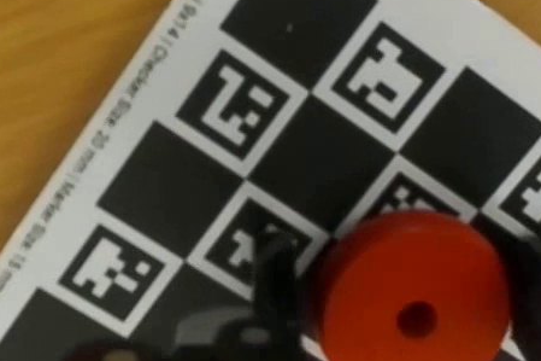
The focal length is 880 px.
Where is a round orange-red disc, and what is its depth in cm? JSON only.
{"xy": [411, 312], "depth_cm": 16.8}
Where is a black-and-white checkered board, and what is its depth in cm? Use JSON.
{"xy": [330, 130], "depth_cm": 16.2}
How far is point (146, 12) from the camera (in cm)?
15.9
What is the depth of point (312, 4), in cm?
15.4
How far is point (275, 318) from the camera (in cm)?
13.1
